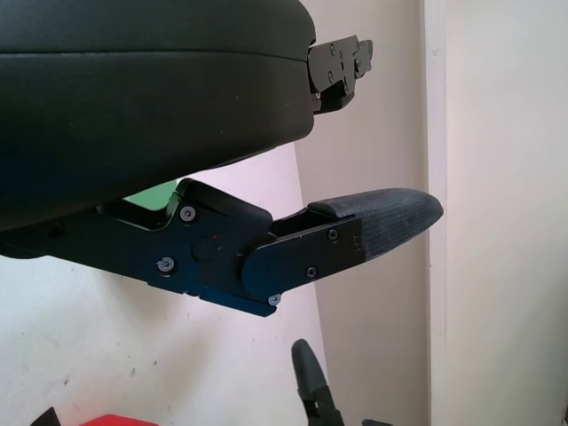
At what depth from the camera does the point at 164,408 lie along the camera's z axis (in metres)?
0.274

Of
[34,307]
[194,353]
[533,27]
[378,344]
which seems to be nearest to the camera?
[34,307]

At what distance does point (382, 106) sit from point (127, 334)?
1.615 feet

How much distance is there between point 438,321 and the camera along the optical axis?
63.7cm

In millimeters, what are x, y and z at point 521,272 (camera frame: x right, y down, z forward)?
(409, 106, 592)

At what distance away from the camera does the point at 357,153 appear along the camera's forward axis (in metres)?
0.601

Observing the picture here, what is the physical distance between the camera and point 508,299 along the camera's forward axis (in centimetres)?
61.4

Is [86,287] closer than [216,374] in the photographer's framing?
Yes

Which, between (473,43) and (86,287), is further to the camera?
(473,43)

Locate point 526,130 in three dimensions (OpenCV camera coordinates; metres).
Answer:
(0.369, -0.120, 0.522)

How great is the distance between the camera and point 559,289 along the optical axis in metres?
0.582

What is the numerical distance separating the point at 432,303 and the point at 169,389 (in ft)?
1.655

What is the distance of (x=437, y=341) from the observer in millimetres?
650

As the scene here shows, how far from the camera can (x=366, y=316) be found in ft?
2.269

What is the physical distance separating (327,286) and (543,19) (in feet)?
1.780

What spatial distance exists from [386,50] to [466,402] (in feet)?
2.277

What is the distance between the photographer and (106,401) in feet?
0.733

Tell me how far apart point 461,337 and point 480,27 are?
538 millimetres

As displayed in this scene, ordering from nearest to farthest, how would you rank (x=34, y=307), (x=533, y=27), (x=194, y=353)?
(x=34, y=307) → (x=194, y=353) → (x=533, y=27)

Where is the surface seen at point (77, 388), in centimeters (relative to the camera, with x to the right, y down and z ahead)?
(-12.2, 10.6, 20.5)

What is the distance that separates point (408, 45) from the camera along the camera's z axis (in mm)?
524

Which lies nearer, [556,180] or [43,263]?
[43,263]

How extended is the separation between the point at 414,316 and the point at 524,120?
385 millimetres
